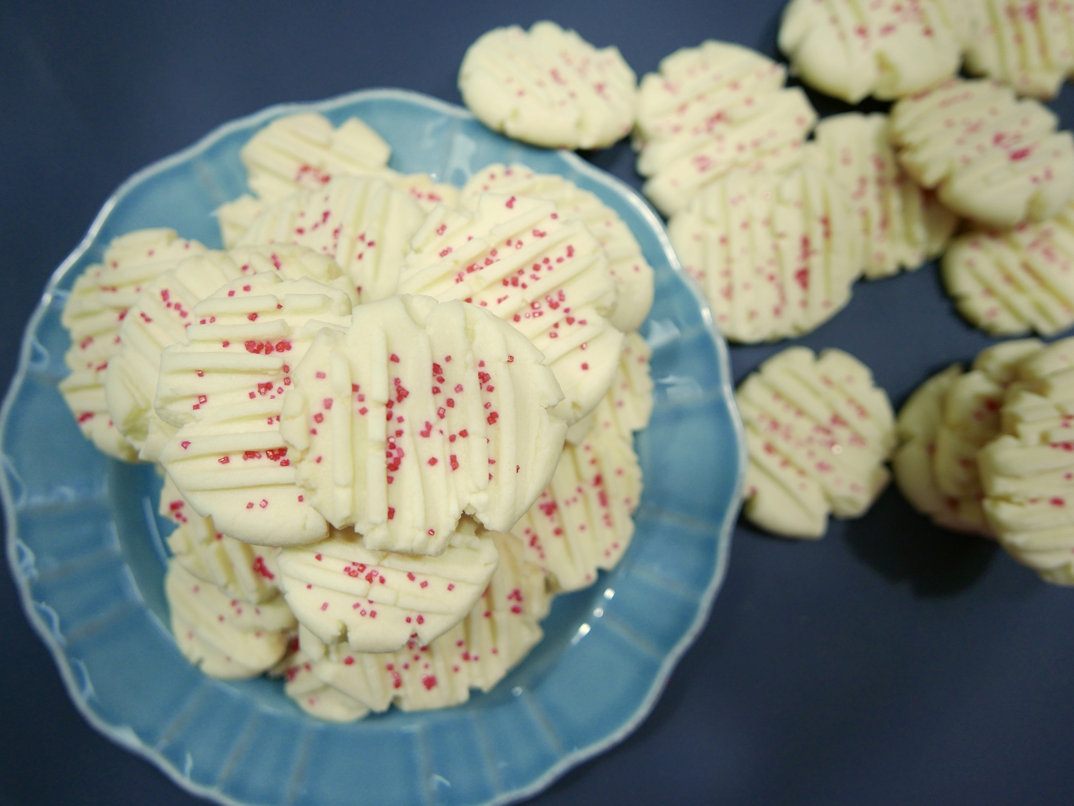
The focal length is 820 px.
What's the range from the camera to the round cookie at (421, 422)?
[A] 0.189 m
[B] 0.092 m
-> [A]
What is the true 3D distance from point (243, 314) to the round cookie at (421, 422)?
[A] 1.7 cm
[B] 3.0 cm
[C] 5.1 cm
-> [C]
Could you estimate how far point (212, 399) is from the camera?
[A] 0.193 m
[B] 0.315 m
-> [A]
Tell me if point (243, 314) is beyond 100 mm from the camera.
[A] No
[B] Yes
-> [B]
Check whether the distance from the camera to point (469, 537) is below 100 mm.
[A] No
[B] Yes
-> [A]
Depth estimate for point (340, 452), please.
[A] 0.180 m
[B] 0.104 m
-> [A]
